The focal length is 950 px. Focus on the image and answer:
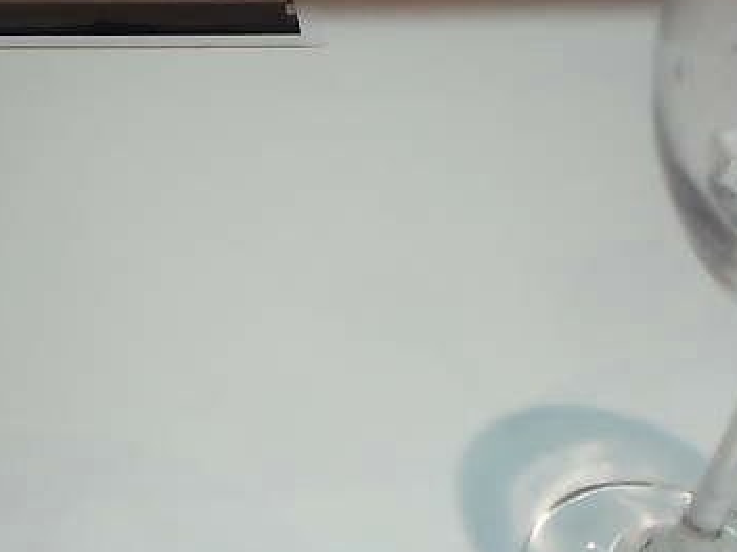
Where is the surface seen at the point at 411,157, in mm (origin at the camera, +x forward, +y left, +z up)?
(432, -19, 53)

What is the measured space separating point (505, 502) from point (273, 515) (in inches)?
2.59

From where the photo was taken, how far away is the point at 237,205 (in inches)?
15.28

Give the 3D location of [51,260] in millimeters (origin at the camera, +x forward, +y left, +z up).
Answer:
(348, 119, 6)

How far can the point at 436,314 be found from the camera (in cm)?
34.0

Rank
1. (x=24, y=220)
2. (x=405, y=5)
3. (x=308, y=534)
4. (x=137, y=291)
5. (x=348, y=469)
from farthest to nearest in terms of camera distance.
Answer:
(x=405, y=5)
(x=24, y=220)
(x=137, y=291)
(x=348, y=469)
(x=308, y=534)

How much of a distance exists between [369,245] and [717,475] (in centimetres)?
17.8

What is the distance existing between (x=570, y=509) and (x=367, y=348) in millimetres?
87

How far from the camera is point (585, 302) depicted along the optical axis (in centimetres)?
35.3

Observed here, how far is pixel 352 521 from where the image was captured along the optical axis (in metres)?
0.260

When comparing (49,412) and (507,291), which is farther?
(507,291)

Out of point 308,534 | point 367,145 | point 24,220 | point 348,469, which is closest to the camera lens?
point 308,534

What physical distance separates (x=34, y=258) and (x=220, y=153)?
107 millimetres

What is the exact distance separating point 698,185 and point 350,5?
1.451 ft

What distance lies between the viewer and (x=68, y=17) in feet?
1.774

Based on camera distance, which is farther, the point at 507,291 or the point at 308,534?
the point at 507,291

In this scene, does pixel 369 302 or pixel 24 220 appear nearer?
pixel 369 302

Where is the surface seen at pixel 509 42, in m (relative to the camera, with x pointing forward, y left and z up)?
(0.547, -0.078, 0.130)

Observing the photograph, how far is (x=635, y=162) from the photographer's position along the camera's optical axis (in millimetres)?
442

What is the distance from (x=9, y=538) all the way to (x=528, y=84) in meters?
0.356

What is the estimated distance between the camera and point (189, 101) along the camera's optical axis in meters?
0.463

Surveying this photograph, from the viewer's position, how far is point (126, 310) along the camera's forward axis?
327 mm

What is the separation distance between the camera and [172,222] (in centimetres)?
37.4
